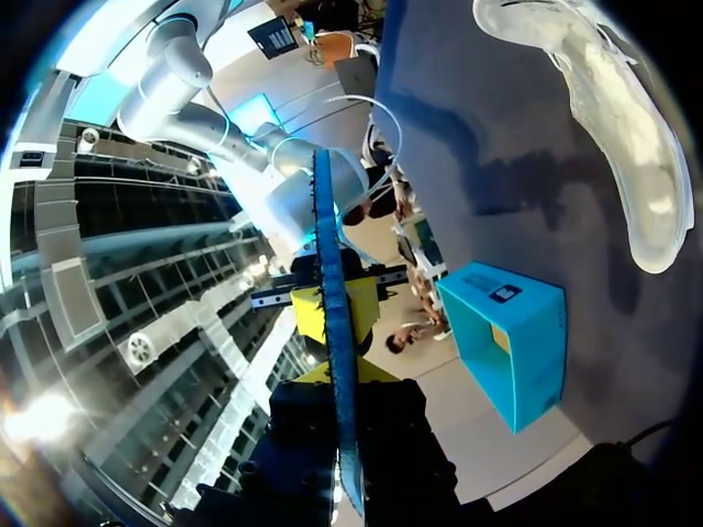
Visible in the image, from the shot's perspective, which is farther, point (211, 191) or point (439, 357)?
point (211, 191)

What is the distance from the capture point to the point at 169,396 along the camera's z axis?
8.414 ft

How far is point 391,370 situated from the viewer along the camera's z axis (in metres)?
2.300

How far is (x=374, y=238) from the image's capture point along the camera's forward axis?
2.318 metres

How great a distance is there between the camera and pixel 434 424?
5.086 ft

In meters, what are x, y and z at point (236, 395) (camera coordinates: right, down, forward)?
(-2.227, 2.499, 3.714)

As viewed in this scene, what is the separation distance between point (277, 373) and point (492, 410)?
4.900 metres

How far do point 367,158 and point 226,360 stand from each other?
13.947ft

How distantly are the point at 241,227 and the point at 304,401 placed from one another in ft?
22.386

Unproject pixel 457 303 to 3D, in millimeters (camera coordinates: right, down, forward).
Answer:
(322, 102, 635)

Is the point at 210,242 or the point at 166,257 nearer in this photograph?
the point at 166,257

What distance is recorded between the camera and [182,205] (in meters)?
4.341

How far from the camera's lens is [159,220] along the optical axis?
11.895ft

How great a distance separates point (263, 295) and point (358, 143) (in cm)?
210.3

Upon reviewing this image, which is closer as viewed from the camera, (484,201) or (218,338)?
(484,201)

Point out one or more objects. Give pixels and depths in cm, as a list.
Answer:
- insole [327,253]: 8.0 cm

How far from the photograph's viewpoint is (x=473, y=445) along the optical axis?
1.155 m

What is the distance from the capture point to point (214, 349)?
146.51 inches
